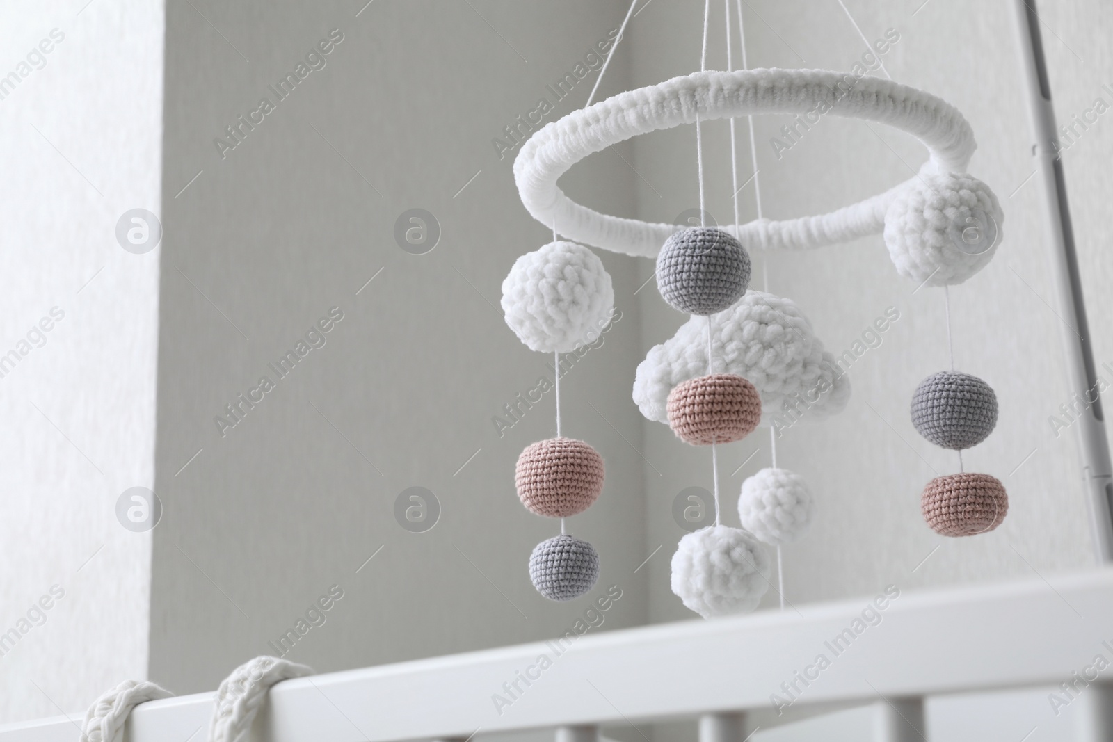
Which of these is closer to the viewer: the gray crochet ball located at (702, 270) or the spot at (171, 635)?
That would be the gray crochet ball located at (702, 270).
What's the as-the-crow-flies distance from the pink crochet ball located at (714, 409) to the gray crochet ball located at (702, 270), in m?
I'd say 0.063 metres.
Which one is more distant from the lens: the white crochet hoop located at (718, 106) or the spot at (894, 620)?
The white crochet hoop located at (718, 106) is the farther one.
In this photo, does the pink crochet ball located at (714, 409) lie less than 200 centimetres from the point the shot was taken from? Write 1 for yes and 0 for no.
1
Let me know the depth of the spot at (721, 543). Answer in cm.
Maybe 76.9 centimetres.
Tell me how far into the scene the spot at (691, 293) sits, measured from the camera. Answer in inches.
28.8 inches.
